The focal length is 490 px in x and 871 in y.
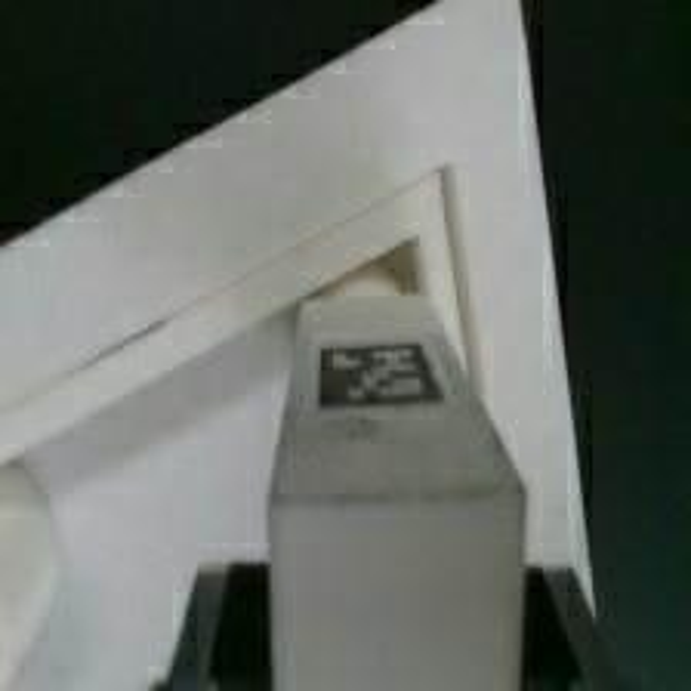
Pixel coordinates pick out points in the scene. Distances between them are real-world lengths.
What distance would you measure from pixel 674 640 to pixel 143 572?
0.577 feet

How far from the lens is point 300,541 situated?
5.7cm

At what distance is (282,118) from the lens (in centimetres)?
11.0

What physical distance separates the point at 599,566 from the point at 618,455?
0.022 metres

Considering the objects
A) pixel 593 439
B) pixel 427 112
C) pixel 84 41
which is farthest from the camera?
pixel 593 439

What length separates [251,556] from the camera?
0.153 m

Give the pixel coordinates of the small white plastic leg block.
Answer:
[384, 464]

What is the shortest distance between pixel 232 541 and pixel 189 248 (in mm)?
61

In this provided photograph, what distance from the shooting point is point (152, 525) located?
151 mm

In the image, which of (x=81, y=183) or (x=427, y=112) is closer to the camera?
(x=427, y=112)

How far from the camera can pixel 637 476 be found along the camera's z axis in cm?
15.6

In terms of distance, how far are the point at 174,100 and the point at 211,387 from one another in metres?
0.047

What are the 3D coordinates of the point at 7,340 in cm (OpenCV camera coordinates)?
(-8.0, 0.0, 11.5)

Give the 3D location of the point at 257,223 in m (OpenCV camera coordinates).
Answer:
(-0.022, -0.015, 0.113)

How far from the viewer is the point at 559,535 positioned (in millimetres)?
125

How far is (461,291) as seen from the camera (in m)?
0.119

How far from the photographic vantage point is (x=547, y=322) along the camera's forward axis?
0.391 ft

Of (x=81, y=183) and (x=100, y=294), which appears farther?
(x=81, y=183)
